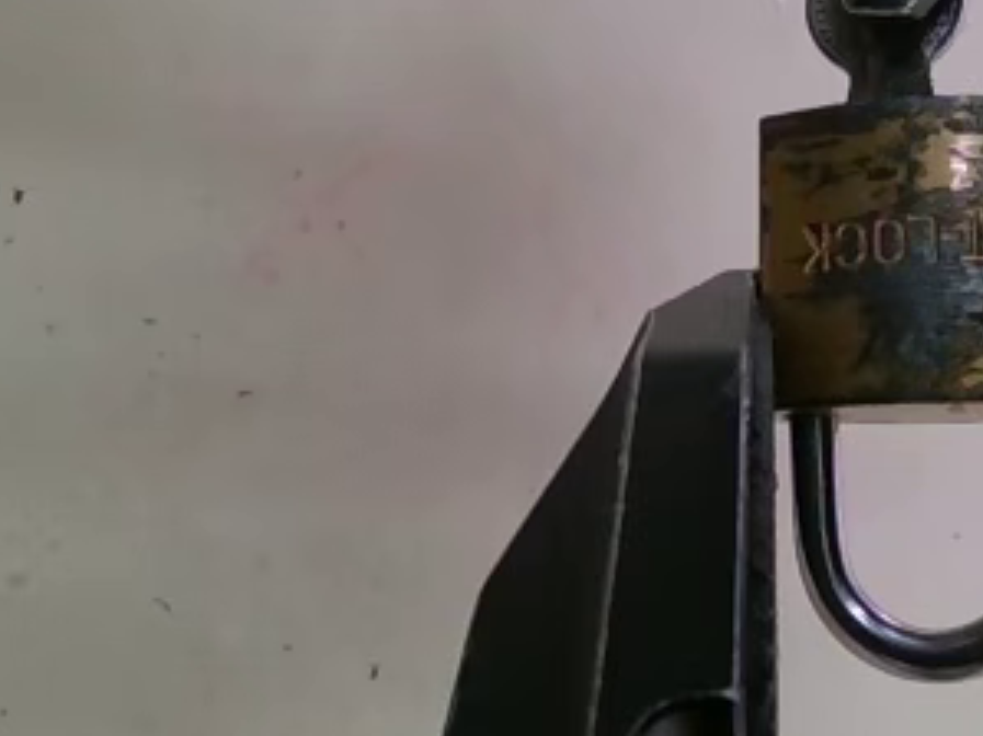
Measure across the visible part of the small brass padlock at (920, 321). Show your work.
Actual size ~ 4.3 cm
Endpoints: (920, 96), (920, 675)
Apparent size = 675 - 96 = 579 px
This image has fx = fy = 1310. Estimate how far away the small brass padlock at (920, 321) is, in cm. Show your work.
Depth = focal length * actual size / apparent size = 1310 * 4.3 / 579 = 9.7 cm
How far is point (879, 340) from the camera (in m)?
0.092
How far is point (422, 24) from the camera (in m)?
0.188
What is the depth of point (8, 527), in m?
0.133
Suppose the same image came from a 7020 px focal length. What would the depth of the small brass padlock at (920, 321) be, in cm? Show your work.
Depth = focal length * actual size / apparent size = 7020 * 4.3 / 579 = 52.1 cm
